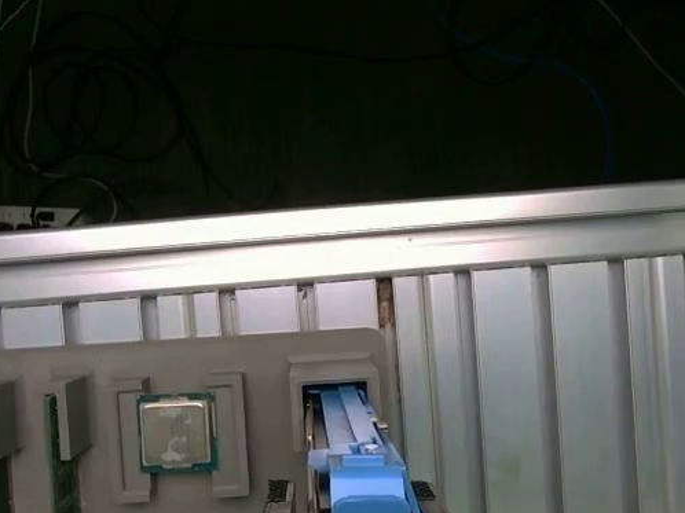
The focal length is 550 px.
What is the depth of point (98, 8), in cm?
109.2
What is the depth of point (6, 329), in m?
0.273
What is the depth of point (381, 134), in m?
1.098
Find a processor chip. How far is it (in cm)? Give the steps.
Location: (178, 436)
Endpoints: (175, 395), (179, 470)
Size in the image = √((179 - 175)² + (470 - 395)²) = 75 px
Physical size ≈ 3.6 cm
Distance from the camera = focal length × physical size / size in the image = 550 × 3.6 / 75 = 26.4 cm
